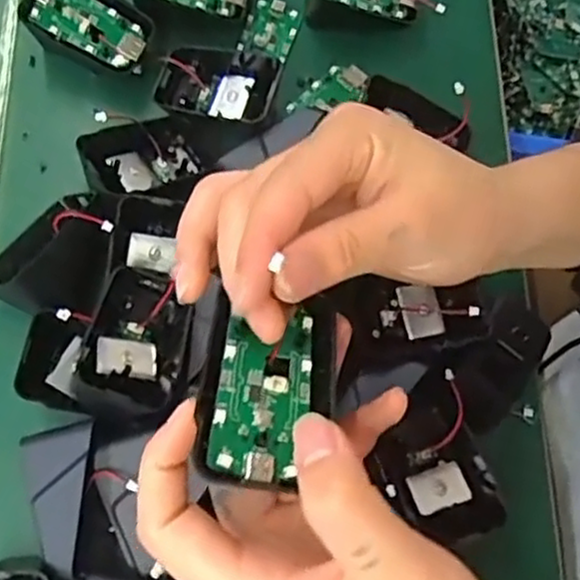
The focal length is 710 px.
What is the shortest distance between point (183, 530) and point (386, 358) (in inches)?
6.16

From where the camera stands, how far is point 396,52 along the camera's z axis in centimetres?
43.1

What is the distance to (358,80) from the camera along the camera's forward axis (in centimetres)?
42.4

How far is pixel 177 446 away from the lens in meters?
0.231

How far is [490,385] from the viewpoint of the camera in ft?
1.220

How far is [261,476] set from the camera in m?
0.224

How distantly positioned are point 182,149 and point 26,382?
15.7cm

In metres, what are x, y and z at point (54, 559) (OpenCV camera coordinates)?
(-0.101, 0.115, 0.313)

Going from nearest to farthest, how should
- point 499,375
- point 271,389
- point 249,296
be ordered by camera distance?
point 249,296 → point 271,389 → point 499,375

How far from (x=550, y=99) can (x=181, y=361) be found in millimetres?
594

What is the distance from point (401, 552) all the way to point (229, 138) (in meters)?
0.261

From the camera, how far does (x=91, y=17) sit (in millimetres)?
396

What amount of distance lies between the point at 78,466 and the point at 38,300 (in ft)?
0.268

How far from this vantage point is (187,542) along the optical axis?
0.745 ft

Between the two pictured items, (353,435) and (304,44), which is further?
(304,44)

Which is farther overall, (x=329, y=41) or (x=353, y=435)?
(x=329, y=41)

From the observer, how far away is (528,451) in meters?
0.411

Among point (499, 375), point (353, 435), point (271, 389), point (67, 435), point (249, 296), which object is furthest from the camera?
point (499, 375)

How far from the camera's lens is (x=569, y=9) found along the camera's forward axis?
80.7 cm

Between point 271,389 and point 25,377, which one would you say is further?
point 25,377

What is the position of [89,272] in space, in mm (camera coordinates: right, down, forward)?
(-102, -9, 361)

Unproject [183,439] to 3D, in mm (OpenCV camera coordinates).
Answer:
(-34, 47, 231)

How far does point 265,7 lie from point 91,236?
187 mm
